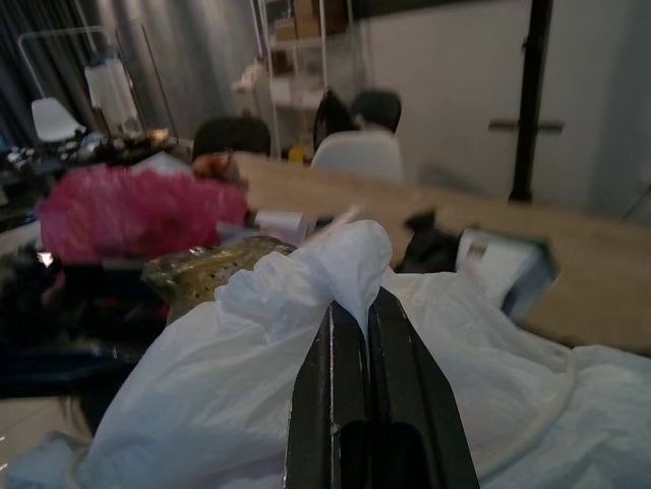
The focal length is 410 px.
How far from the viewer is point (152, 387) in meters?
0.107

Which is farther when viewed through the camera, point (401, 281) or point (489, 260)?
point (489, 260)

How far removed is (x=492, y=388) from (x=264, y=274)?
71 millimetres

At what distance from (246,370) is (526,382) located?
8.0 centimetres

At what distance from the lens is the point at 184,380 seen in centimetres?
10.6

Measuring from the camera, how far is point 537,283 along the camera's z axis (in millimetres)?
325

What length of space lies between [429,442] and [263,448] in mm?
48

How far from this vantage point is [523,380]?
0.391 ft

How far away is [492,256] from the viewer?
1.100 ft

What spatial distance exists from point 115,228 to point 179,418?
297 millimetres

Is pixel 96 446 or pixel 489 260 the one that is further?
pixel 489 260

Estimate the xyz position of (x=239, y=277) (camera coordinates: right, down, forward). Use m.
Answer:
(-0.027, 0.011, 0.127)

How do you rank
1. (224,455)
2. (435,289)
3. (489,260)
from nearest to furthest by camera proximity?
(224,455), (435,289), (489,260)

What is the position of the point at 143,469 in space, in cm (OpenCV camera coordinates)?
(-4.7, 5.9, 10.6)

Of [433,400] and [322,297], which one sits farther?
[322,297]

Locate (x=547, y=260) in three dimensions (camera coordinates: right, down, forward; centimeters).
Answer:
(17.6, 1.6, 32.7)

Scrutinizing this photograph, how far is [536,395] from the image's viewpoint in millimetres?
119

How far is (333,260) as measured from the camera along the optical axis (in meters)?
0.105

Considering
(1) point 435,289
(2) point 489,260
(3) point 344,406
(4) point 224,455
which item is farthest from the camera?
(2) point 489,260

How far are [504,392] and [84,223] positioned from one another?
0.346 m

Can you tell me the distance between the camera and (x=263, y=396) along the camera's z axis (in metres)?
0.102

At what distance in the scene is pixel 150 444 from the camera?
103 mm

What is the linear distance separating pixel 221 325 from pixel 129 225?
0.285 meters
